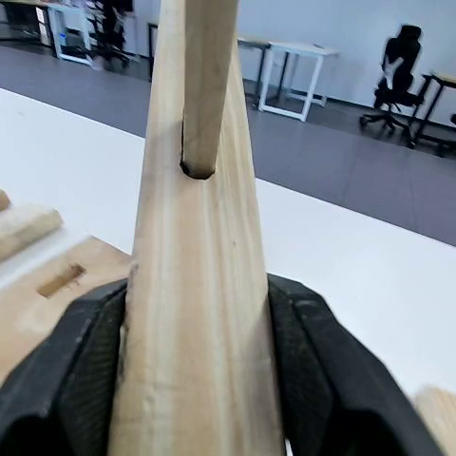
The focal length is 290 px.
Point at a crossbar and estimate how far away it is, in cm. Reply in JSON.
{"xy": [206, 76], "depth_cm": 7.0}
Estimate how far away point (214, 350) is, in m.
0.073
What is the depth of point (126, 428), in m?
0.065
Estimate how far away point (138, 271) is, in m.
0.083
